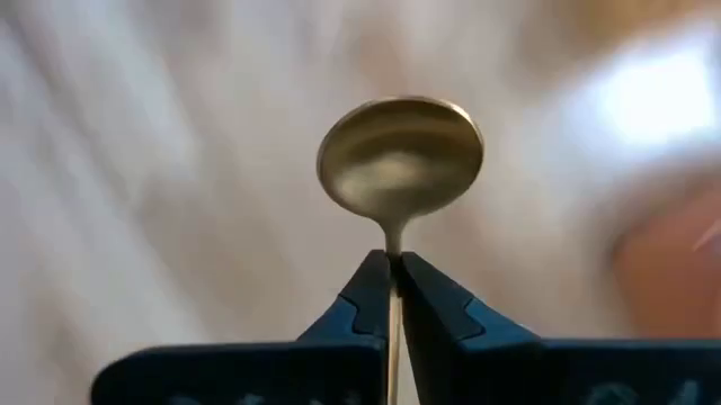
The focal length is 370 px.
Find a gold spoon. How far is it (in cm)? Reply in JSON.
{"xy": [401, 152], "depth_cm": 9.2}
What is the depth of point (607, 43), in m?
0.22
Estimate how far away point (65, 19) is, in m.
0.16
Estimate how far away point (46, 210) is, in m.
0.15
